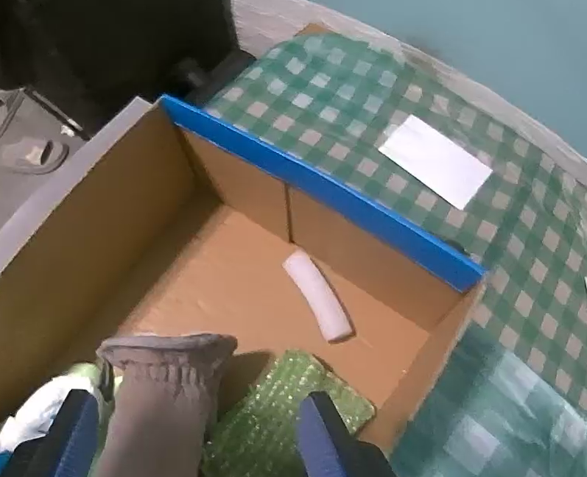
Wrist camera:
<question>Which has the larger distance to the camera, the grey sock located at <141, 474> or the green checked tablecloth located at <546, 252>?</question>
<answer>The green checked tablecloth</answer>
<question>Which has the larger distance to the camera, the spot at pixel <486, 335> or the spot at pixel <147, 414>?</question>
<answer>The spot at pixel <486, 335></answer>
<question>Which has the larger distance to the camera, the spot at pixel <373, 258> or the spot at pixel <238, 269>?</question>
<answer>The spot at pixel <238, 269></answer>
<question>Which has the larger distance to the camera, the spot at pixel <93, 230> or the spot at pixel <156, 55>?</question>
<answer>The spot at pixel <156, 55></answer>
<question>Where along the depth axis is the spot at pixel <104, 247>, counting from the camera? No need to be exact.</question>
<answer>30 cm</answer>
